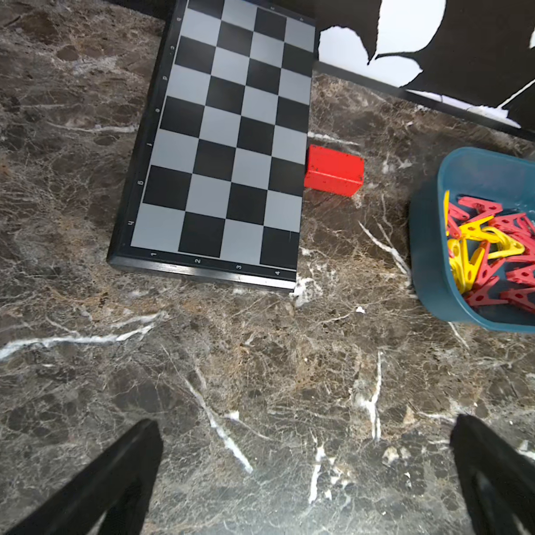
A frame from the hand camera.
Can you tell how far the red clothespin at (x=516, y=296) is from the camera? Around 345 millimeters.
distance camera the black-and-grey checkered board at (x=219, y=208) Estimated at 248 millimeters.
Looking at this picture, how long is the small red block at (x=335, y=170)? Somewhere around 57 millimeters.
